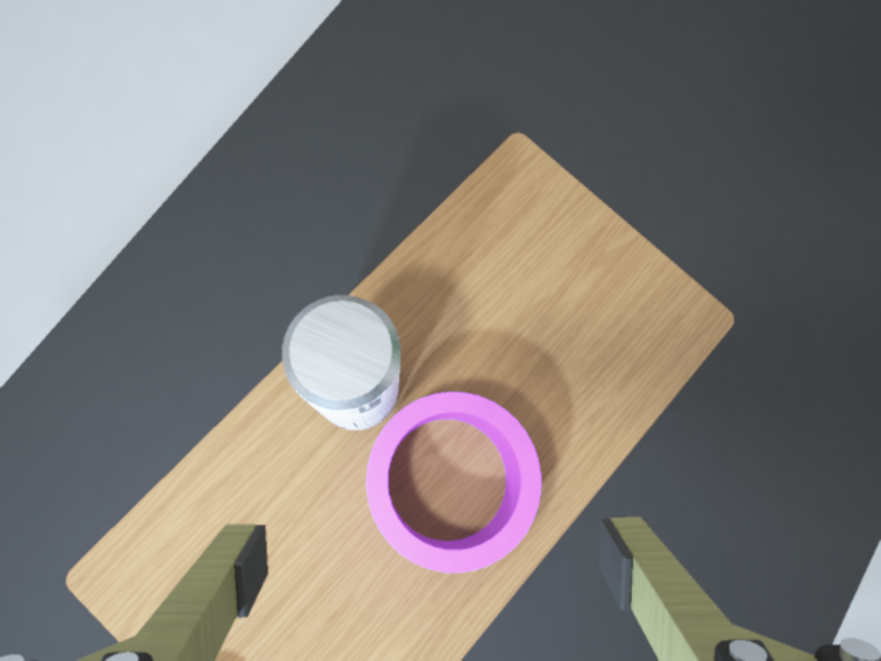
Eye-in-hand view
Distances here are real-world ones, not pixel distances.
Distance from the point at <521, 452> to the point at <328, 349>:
0.14 m
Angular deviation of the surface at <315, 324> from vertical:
90°
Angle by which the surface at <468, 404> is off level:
0°
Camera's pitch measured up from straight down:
14°
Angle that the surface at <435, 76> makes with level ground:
0°
